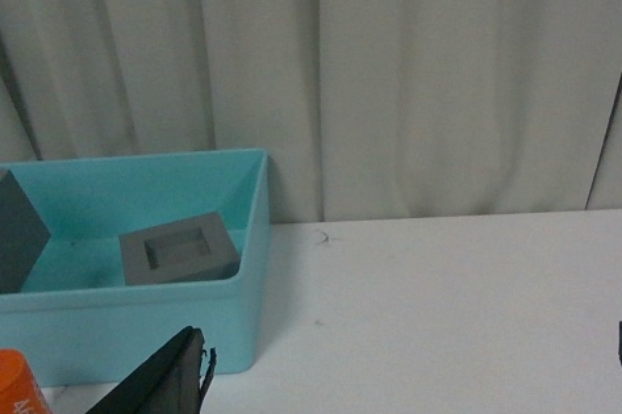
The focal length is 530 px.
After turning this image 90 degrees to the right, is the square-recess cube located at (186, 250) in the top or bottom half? Top
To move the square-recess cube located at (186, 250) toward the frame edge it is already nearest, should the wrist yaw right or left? Right
